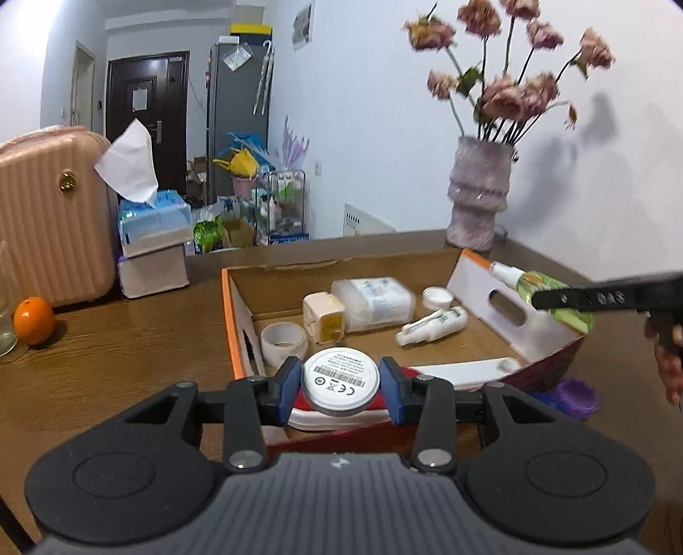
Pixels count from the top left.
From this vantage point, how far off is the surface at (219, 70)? I'd estimate 225.2 cm.
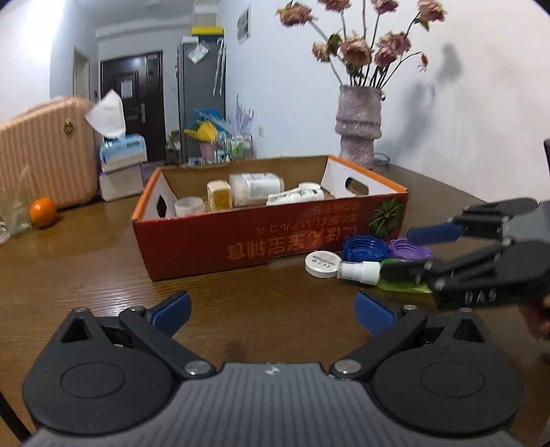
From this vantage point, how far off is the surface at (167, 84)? I'd estimate 371.4 cm.
